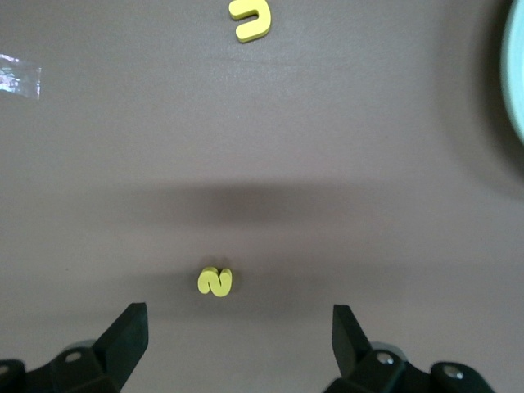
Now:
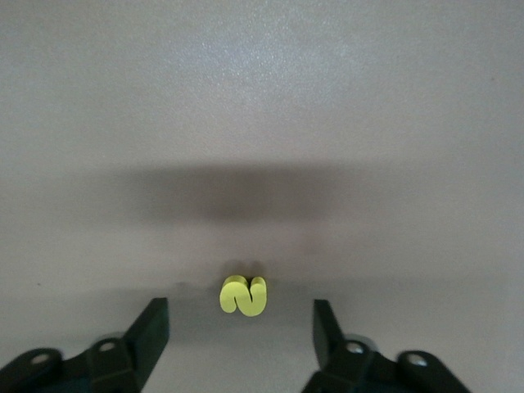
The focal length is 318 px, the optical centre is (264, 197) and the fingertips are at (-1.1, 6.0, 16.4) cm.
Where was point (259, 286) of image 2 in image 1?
[226, 274]
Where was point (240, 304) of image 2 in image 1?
[213, 287]
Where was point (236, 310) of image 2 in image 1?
[210, 291]
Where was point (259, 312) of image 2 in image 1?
[226, 293]
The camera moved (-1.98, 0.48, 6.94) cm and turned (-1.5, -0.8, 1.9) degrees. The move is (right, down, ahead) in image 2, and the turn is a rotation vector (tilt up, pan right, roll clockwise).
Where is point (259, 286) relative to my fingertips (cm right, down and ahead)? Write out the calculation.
Match in image 1: (226, 274)
Lens distortion: small
With the camera's turn undone = (226, 274) rotated by (1.5, 0.8, -1.9) degrees = (233, 266)
Disparity in x = 233 - 259 = -26 px
Pixels from centre = 233 - 264 = -31 px
Depth = (focal length * move right - pixels from centre * move ahead) / disparity = (318 * (-1.98) - (-31) * 6.94) / (-26) = (-629.64 - (-215.14)) / (-26) = -414.5 / (-26) = 15.9 cm
Right of the camera = (x - centre x) * depth / focal length = (259 - 264) * 15.9 / 318 = -0.2 cm
Down from the camera = (y - centre y) * depth / focal length = (286 - 197) * 15.9 / 318 = 4.5 cm
Offset = (right, down, depth) - fingertips = (-0.2, 4.5, 15.9) - (-1.1, 6.0, 16.4) = (0.9, -1.5, -0.5) cm
Is that point where the fingertips would close? maybe
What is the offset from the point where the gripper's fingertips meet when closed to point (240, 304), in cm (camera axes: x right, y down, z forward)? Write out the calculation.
Match in image 1: (213, 287)
Lens distortion: small
With the camera's turn undone = (213, 287) rotated by (1.5, 0.8, -1.9) degrees = (221, 279)
Disparity in y = 279 - 304 = -25 px
Pixels from centre = 279 - 197 = 82 px
Depth = (focal length * move down - pixels from centre * move ahead) / disparity = (318 * 0.48 - 82 * 6.94) / (-25) = (152.64 - 569.08) / (-25) = -416.44 / (-25) = 16.7 cm
Right of the camera = (x - centre x) * depth / focal length = (240 - 264) * 16.7 / 318 = -1.3 cm
Down from the camera = (y - centre y) * depth / focal length = (304 - 197) * 16.7 / 318 = 5.6 cm
Offset = (right, down, depth) - fingertips = (-1.3, 5.6, 16.7) - (-1.1, 6.0, 16.4) = (-0.2, -0.4, 0.3) cm
Is that point where the fingertips would close? yes
